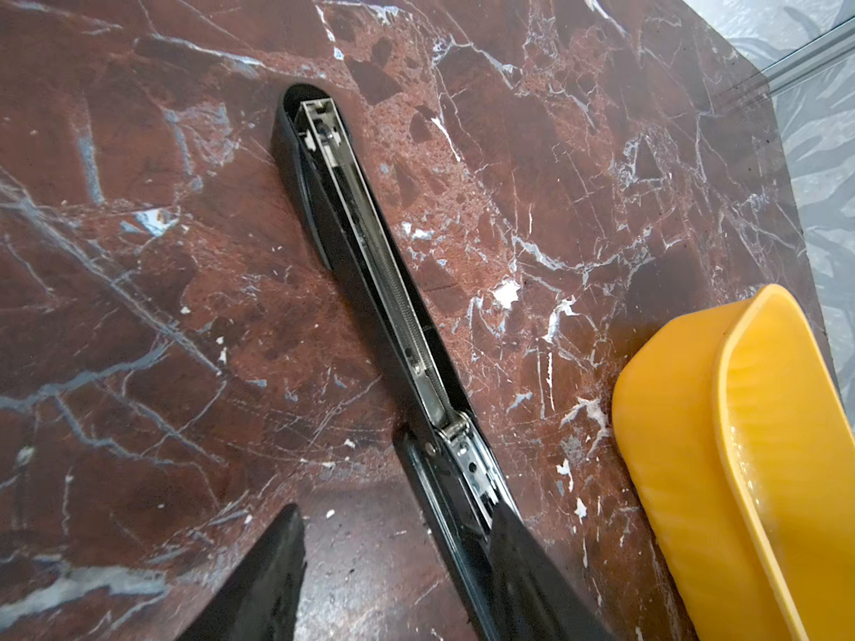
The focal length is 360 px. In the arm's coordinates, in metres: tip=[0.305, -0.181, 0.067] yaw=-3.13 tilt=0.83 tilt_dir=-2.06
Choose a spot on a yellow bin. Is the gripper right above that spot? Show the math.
Yellow bin: pixel (791, 492)
Where the gripper would land: (324, 487)
Gap right in the image ≈ 0.363 m
Gap up in the image ≈ -0.030 m
Image right, in the arm's axes = (cos(yaw), sin(yaw)) = (cos(-3.13), sin(-3.13)) = (-1.000, -0.012)
Image up, in the arm's axes = (-sin(yaw), cos(yaw)) = (0.012, -1.000)
Move = gap right × image right + gap up × image up = 0.363 × (-1.000, -0.012) + (-0.030) × (0.012, -1.000) = (-0.363, 0.026) m
New position = tip + move = (0.305, -0.181) + (-0.363, 0.026) = (-0.058, -0.155) m
Distance to move = √((-0.363)² + 0.026²) = 0.364 m
Lined up (within 0.02 m)? 0.364 ≥ 0.02, so no
